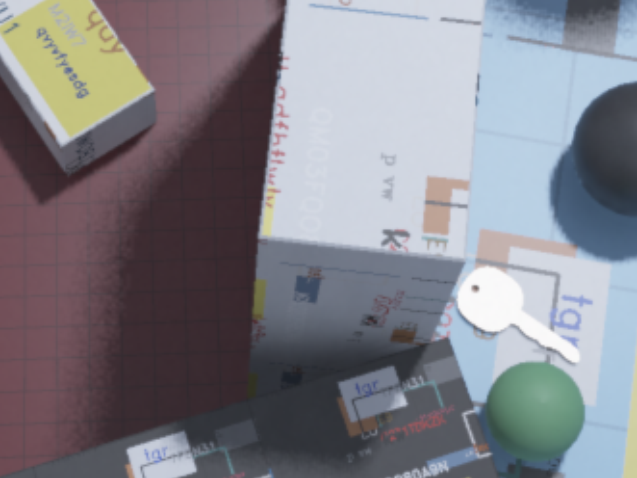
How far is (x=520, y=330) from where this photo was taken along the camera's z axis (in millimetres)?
774

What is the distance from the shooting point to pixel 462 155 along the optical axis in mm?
489

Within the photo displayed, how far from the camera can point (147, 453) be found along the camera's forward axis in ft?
1.793

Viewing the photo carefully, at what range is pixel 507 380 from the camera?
73.4 centimetres

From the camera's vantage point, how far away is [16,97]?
78.5 centimetres

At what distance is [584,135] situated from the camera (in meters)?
0.758
